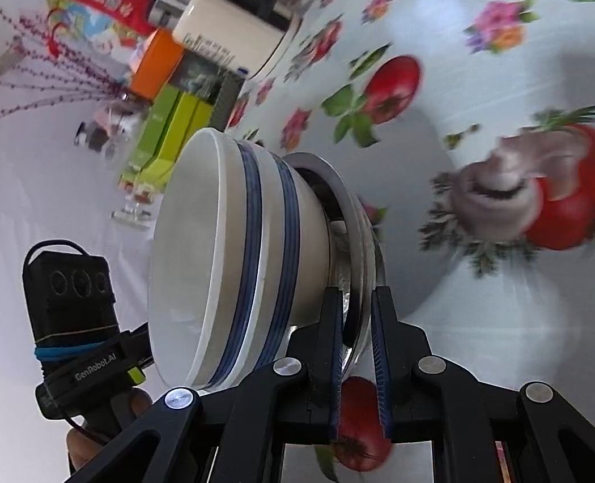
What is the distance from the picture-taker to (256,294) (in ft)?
0.352

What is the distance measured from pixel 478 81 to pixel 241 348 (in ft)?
0.664

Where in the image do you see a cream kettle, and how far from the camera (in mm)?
[232,21], 448 mm

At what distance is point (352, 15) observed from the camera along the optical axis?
0.348 meters

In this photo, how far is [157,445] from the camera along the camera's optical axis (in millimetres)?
63

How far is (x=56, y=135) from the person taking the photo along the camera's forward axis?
3.321 ft

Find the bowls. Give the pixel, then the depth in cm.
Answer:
[238, 253], 10.3 cm

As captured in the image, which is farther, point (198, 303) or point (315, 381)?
point (198, 303)

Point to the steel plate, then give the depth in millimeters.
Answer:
[360, 230], 131 millimeters

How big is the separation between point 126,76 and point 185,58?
196mm

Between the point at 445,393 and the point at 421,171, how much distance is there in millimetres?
169

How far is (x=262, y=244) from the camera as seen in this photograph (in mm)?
107

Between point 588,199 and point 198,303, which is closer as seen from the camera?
point 588,199

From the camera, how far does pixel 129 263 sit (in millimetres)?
1192

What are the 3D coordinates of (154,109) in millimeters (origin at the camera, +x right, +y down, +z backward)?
(-290, -250, -615)

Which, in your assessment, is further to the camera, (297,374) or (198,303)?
(198,303)

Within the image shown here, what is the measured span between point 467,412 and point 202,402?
6.1 centimetres

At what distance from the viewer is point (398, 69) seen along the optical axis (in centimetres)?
25.2

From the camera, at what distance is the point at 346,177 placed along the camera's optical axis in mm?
275

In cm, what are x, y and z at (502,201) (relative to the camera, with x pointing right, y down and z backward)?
(10.5, -1.9, -15.6)
